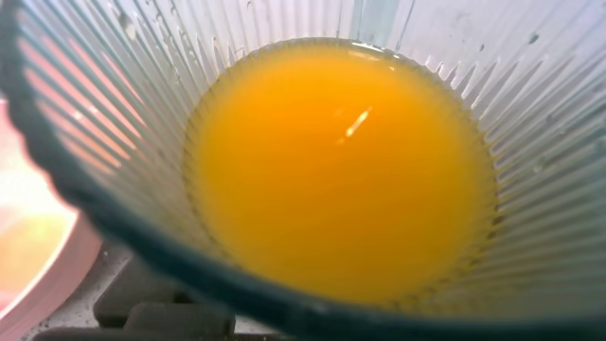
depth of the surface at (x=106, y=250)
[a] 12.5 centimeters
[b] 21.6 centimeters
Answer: b
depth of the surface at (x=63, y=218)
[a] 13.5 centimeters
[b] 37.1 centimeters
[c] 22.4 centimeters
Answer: c
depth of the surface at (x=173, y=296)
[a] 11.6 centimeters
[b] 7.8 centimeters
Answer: b
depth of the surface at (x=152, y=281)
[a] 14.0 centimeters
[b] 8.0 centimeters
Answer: b
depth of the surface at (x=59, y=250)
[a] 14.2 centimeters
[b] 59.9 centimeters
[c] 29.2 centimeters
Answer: a
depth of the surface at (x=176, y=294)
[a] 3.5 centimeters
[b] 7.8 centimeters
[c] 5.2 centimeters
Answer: b
